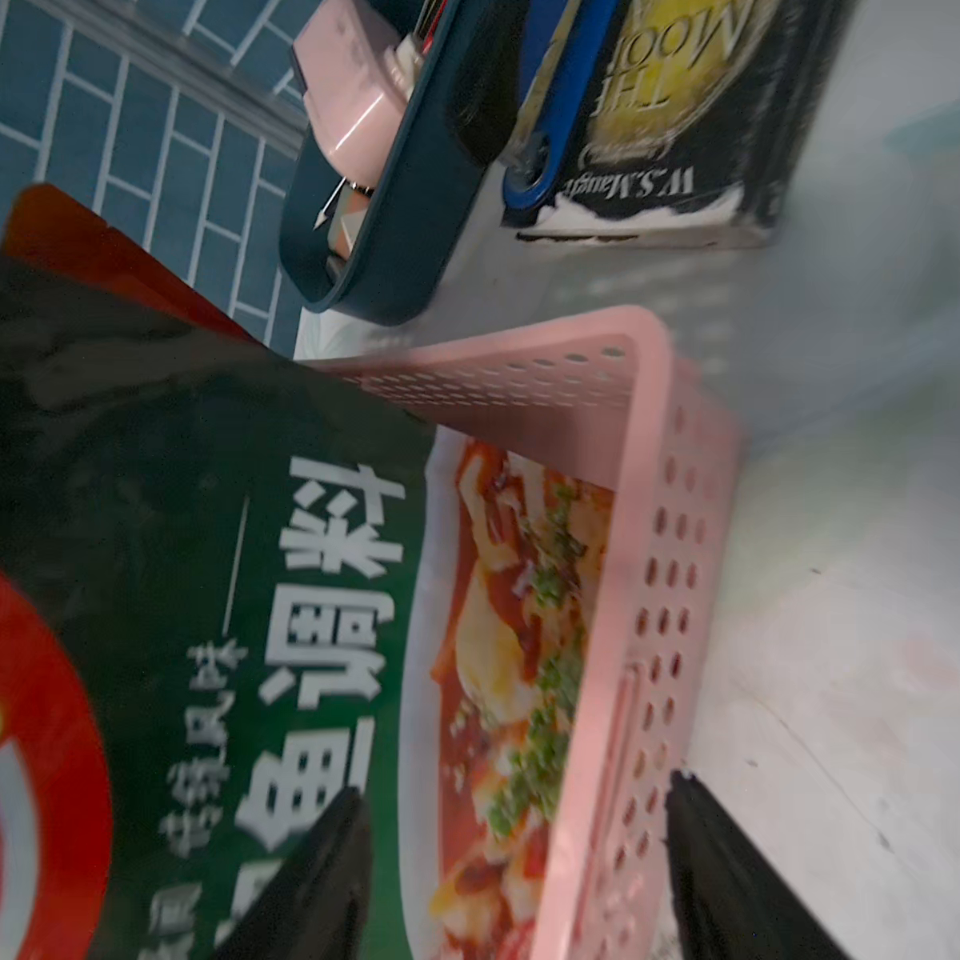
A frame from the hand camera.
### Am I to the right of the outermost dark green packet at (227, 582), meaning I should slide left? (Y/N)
Y.

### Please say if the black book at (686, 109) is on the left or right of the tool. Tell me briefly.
Hmm, right.

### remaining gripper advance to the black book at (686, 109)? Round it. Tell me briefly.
I'd say 0.20 metres.

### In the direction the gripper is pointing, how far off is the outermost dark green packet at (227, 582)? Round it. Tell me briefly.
Something like 0.03 metres.

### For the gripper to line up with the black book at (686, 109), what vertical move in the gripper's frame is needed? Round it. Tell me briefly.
Move 0.12 metres up.

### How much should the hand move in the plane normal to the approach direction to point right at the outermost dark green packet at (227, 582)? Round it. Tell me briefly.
Move the gripper 0.06 metres left and 0.02 metres up.

